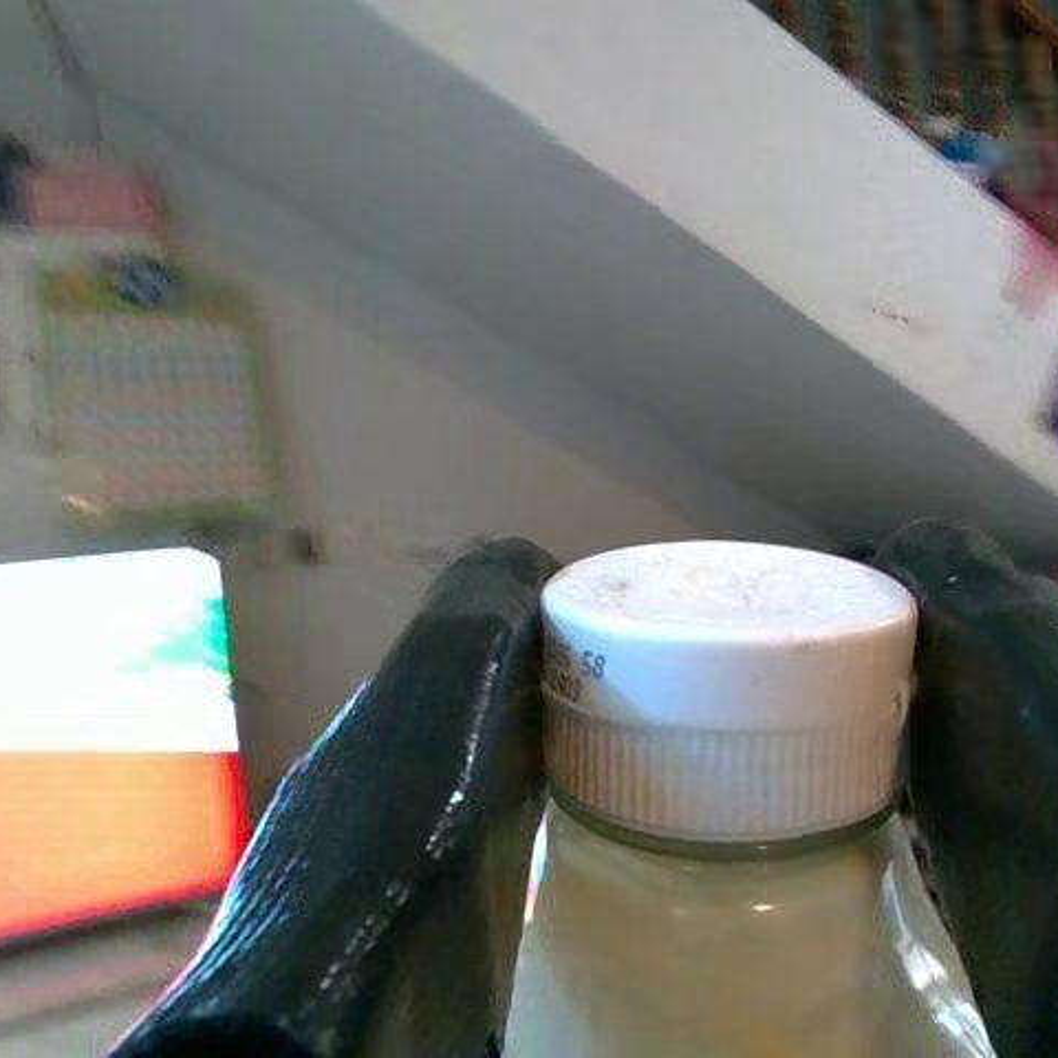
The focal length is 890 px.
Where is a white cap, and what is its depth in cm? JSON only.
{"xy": [728, 677], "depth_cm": 6.9}
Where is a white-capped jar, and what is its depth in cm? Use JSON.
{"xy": [728, 909], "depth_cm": 7.4}
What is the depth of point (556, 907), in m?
0.081
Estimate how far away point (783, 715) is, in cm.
7.0
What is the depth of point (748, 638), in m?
0.069
